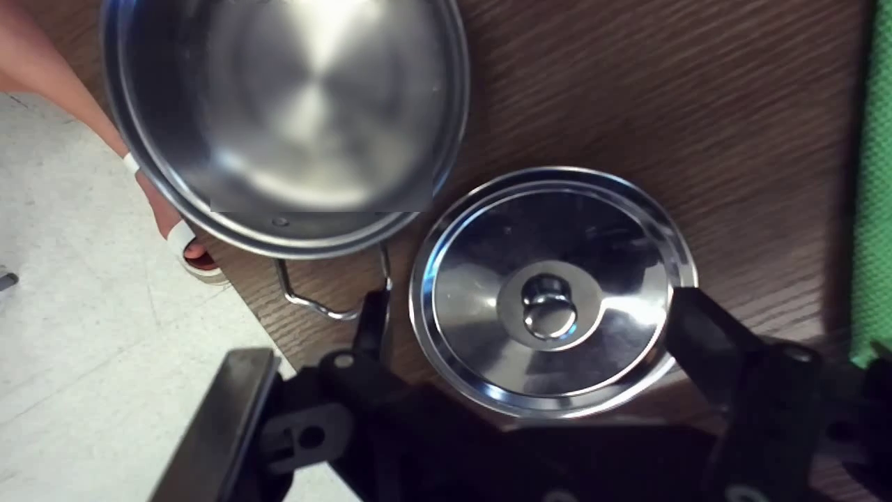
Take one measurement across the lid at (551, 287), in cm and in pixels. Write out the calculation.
Actual size: about 9.1 cm
Edges: (513, 414), (587, 170)
Size in the image = sqrt((587 - 513)^2 + (414 - 170)^2) = 255 px
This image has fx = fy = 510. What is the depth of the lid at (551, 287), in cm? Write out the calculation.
Distance from the camera = focal length * actual size / size in the image = 510 * 9.1 / 255 = 18.2 cm
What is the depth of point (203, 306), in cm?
102.0
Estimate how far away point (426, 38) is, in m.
0.15
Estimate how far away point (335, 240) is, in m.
0.15
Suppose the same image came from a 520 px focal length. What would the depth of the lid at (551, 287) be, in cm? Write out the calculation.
Distance from the camera = focal length * actual size / size in the image = 520 * 9.1 / 255 = 18.6 cm
